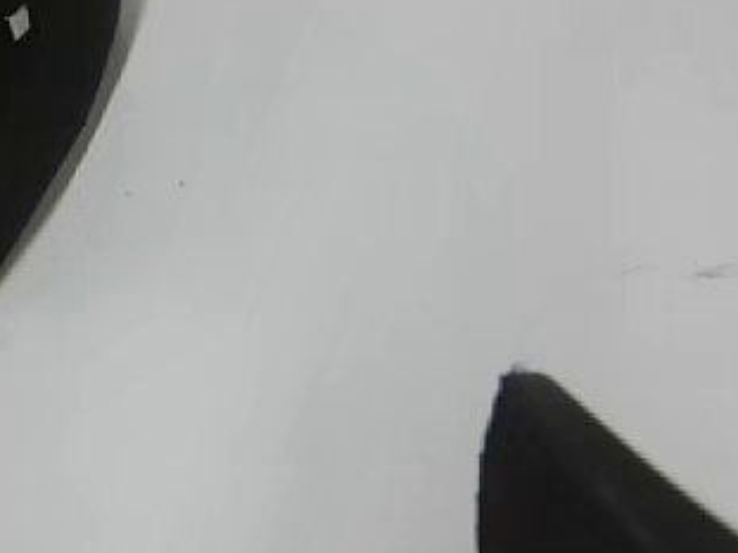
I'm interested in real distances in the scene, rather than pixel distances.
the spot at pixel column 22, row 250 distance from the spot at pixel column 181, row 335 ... 65 millimetres
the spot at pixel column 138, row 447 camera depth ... 354 millimetres
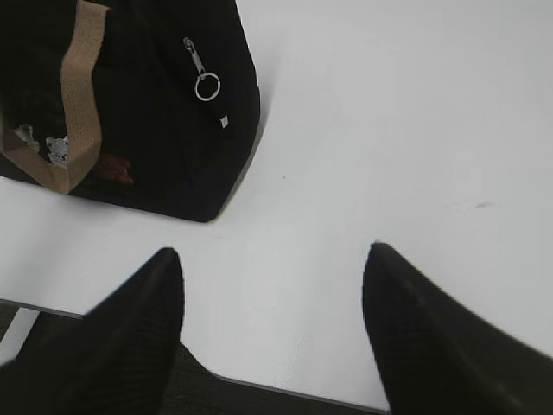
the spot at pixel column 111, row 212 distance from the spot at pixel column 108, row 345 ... 360 millimetres
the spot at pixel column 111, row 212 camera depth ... 408 millimetres
